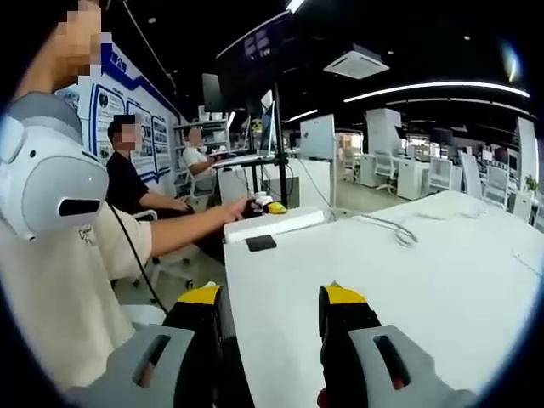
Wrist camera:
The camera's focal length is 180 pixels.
estimated depth of the spot at pixel (191,258): 155.4 centimetres
estimated depth of the spot at pixel (308,337): 14.4 centimetres
estimated depth of the spot at pixel (325,128): 212.9 centimetres
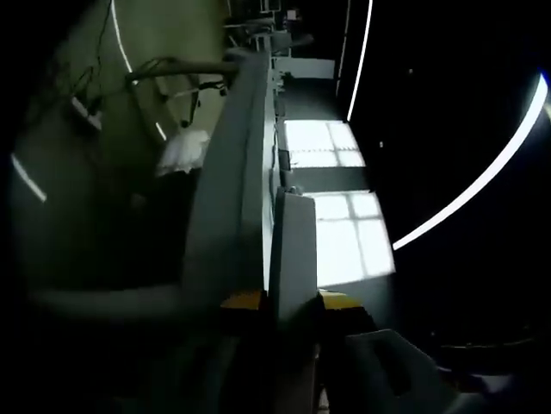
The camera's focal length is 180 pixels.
estimated depth of the spot at pixel (291,147): 397.2 centimetres
estimated depth of the spot at pixel (337,126): 441.9 centimetres
estimated depth of the spot at pixel (306,79): 519.9 centimetres
